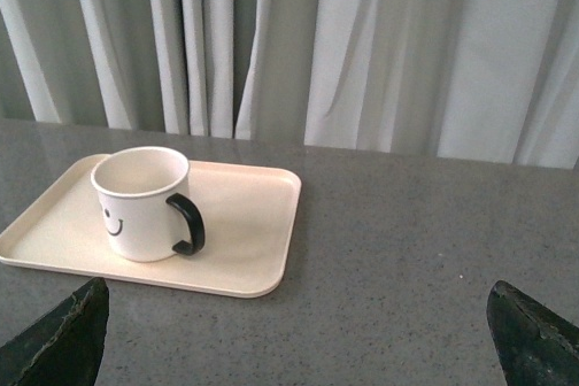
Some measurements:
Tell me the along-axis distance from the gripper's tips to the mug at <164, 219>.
The mug at <164, 219> is 28.4 centimeters ahead.
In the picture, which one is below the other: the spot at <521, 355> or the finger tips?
The spot at <521, 355> appears below the finger tips in the picture.
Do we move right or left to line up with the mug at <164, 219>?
The mug at <164, 219>? left.
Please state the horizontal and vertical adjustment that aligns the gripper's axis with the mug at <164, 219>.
It's 10.0 centimeters left and 17.1 centimeters down in the gripper's frame.
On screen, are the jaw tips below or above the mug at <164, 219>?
The jaw tips appear below the mug at <164, 219> in the image.
